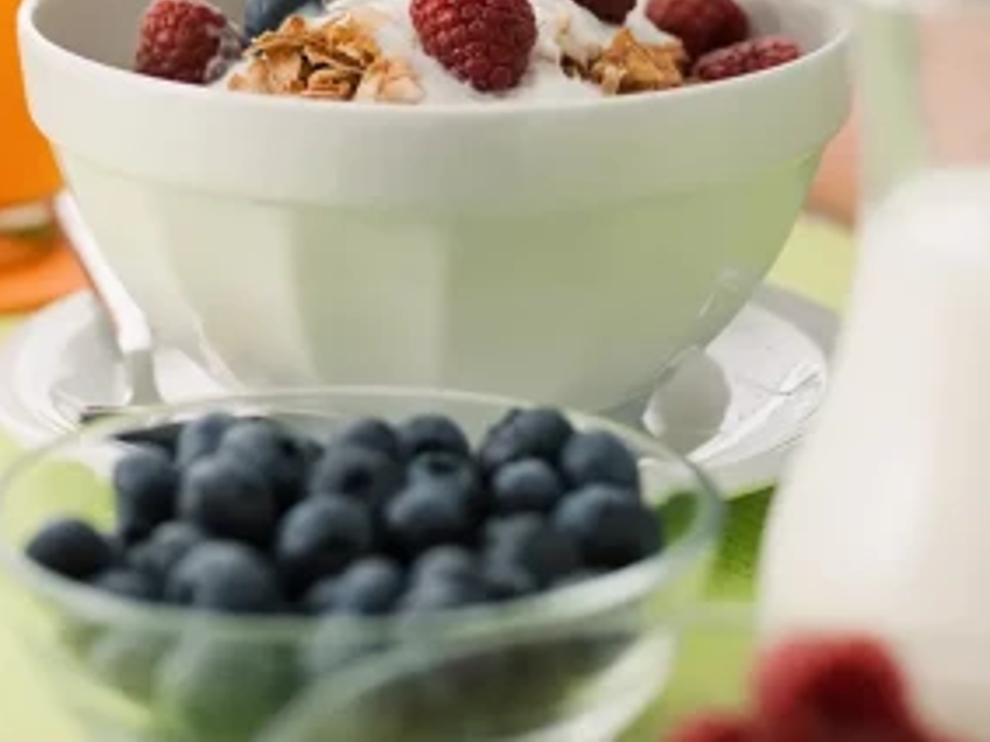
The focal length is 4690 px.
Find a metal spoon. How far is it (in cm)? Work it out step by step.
Position in the image: (117, 320)
Endpoints: (71, 194), (131, 411)
Size in the image = √((131 - 71)² + (411 - 194)²) = 225 px
True size ≈ 3.9 cm
Distance from the camera = focal length × true size / size in the image = 4690 × 3.9 / 225 = 81.3 cm
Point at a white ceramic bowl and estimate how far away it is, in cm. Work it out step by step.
Position in the image: (428, 190)
Endpoints: (64, 162), (792, 211)
Size in the image = √((792 - 64)² + (211 - 162)²) = 730 px
True size ≈ 11.8 cm
Distance from the camera = focal length × true size / size in the image = 4690 × 11.8 / 730 = 75.8 cm
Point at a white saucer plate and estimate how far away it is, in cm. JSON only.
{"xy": [690, 404], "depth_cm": 80.2}
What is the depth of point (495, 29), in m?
0.77
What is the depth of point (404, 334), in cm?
76.2
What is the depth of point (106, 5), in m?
0.84
